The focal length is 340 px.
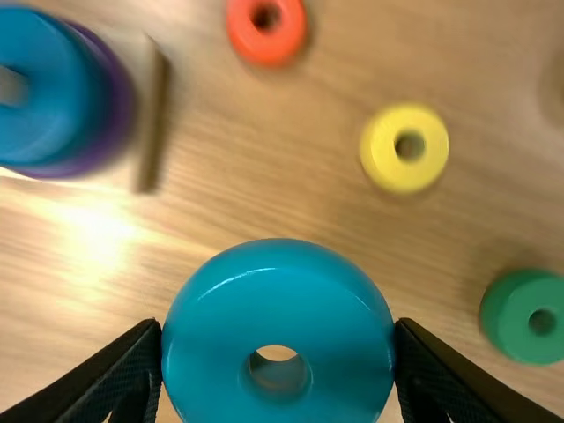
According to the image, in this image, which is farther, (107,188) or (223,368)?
(107,188)

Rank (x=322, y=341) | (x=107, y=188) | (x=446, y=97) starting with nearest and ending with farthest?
(x=322, y=341), (x=107, y=188), (x=446, y=97)

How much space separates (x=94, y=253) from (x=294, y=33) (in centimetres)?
17.0

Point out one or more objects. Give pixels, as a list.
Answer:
- light blue ring (277,291)

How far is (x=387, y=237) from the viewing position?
8.24 inches

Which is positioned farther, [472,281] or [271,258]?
[472,281]

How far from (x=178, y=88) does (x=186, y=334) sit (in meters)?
0.157

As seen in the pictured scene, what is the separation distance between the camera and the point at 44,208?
7.94 inches

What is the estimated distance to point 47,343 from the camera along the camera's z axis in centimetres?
21.0

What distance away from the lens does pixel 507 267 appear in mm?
214

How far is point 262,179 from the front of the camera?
0.204 meters

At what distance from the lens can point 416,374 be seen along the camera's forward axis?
0.078m

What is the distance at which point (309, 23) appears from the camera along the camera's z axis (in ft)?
0.639

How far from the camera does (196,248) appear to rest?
20.7cm

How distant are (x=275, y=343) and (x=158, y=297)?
5.79 inches

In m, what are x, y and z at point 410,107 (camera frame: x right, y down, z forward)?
(0.071, -0.056, 0.182)

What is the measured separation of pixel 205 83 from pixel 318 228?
0.108 m

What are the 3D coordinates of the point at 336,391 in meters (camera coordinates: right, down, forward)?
(0.015, 0.045, 0.085)
